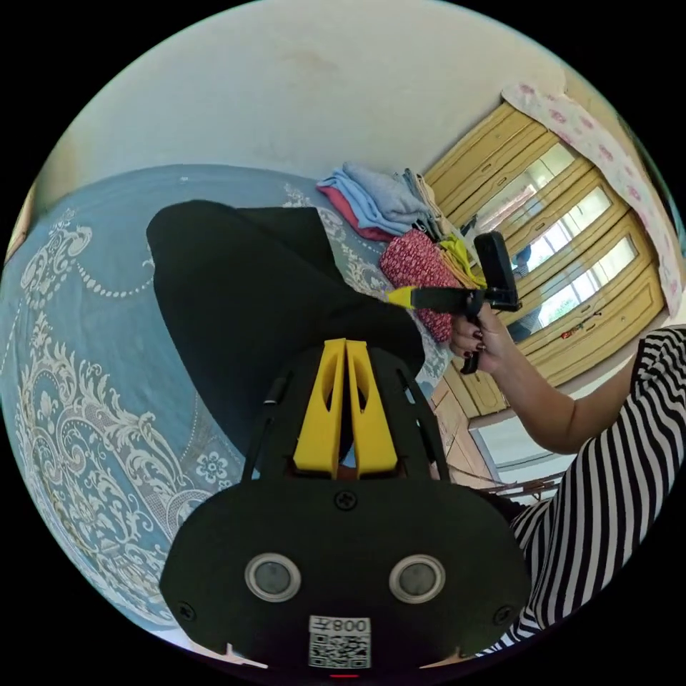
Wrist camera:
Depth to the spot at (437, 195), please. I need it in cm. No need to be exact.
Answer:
approximately 114 cm
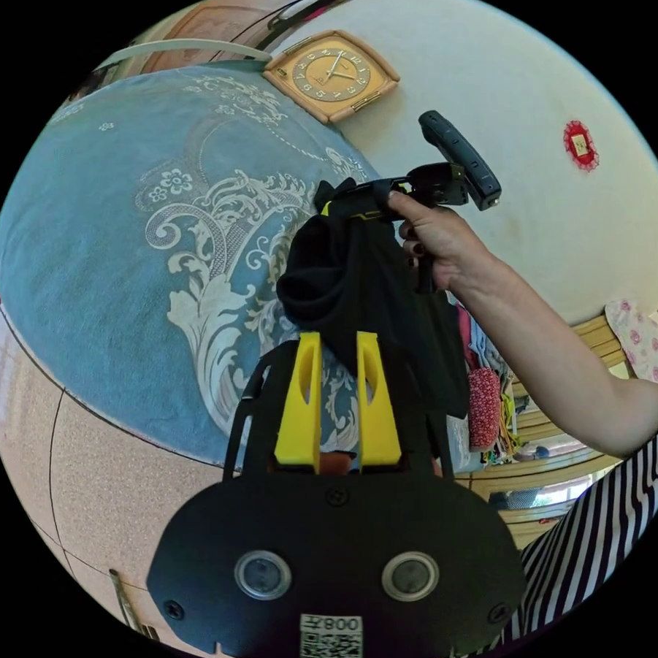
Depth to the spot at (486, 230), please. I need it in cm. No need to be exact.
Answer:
approximately 83 cm
